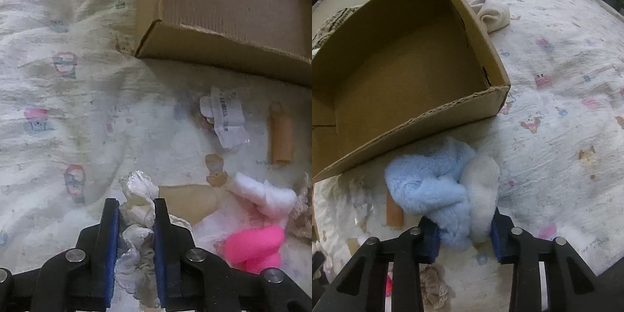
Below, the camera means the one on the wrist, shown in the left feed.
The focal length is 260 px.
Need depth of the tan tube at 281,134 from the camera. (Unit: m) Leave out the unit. 0.227
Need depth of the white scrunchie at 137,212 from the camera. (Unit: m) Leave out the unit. 0.111
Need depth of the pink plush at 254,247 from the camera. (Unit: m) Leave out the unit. 0.162
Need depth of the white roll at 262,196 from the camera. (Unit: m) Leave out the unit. 0.184
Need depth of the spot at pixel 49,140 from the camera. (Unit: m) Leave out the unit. 0.185
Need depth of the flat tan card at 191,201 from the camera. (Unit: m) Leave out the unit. 0.190
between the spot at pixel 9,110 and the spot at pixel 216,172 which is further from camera spot at pixel 216,172
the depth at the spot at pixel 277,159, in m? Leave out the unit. 0.219
